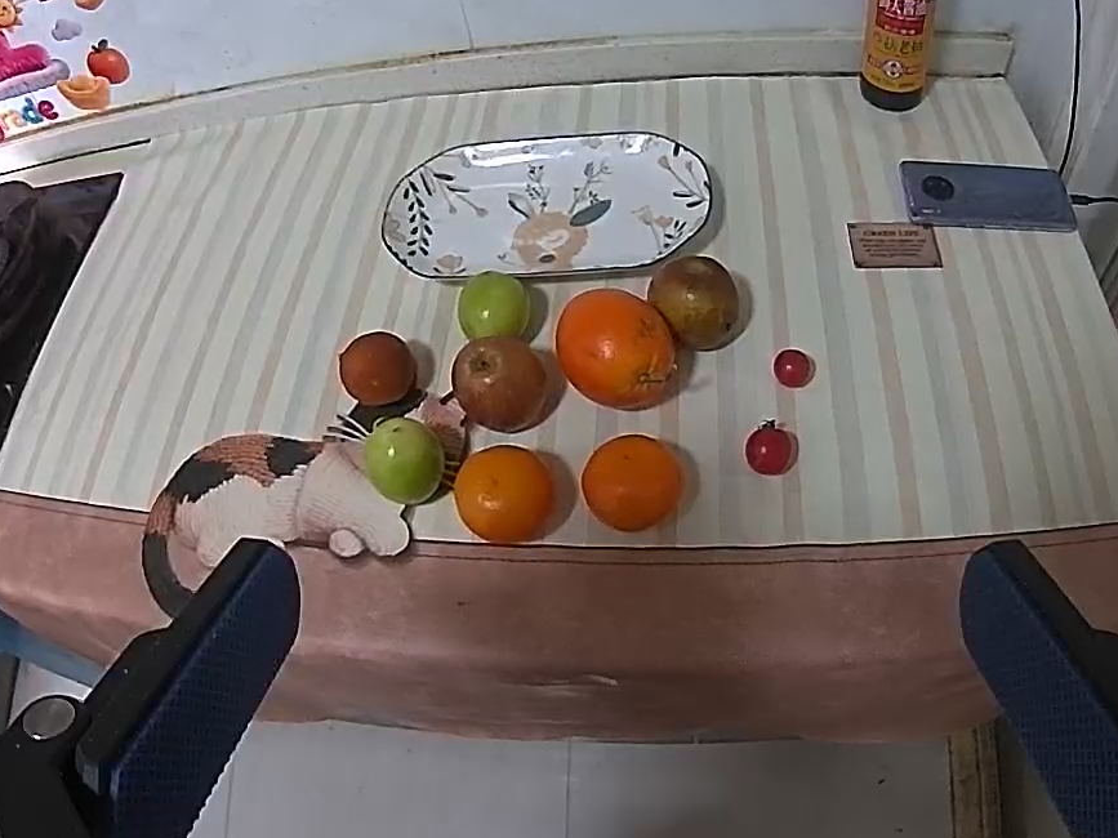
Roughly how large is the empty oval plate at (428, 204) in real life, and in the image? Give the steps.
Physical span ≈ 28.8 cm
Edges: (382, 218), (721, 199)
Span in the image = √((721 − 382)² + (218 − 199)²) = 340 px
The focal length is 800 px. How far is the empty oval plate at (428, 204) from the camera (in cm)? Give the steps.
Distance = focal length × physical span ÷ span in the image = 800 × 28.8 ÷ 340 = 67.8 cm
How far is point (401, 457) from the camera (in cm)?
50.1
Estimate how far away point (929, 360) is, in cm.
56.2
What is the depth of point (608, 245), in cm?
64.3
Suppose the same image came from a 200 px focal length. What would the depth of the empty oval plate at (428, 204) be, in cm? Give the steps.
Distance = focal length × physical span ÷ span in the image = 200 × 28.8 ÷ 340 = 16.9 cm
